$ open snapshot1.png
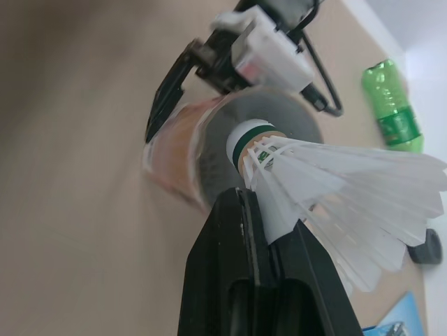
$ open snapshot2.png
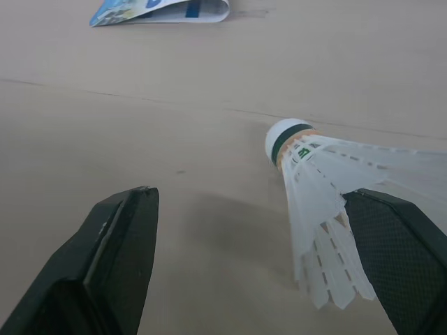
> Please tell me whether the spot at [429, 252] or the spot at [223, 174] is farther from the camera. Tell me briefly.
The spot at [223, 174], by depth.
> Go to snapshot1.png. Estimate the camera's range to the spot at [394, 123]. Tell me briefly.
Approximately 0.527 meters.
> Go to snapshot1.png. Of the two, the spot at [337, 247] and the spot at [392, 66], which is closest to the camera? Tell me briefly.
The spot at [337, 247] is nearer.
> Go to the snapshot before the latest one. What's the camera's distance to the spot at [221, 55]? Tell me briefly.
The spot at [221, 55] sits about 0.184 meters away.
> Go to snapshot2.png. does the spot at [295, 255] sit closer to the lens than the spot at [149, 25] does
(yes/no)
yes
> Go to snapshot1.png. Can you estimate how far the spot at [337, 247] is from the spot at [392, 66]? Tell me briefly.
Best guess: 0.568 meters.
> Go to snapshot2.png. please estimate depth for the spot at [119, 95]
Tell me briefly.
Close to 0.182 meters.
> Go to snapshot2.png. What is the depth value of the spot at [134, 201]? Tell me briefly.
The depth is 0.073 meters.
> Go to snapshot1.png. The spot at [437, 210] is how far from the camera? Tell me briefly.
About 0.081 meters from the camera.
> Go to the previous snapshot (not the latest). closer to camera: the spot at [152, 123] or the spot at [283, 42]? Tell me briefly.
It's the spot at [283, 42].
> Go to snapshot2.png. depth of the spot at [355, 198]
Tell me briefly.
About 0.090 meters.
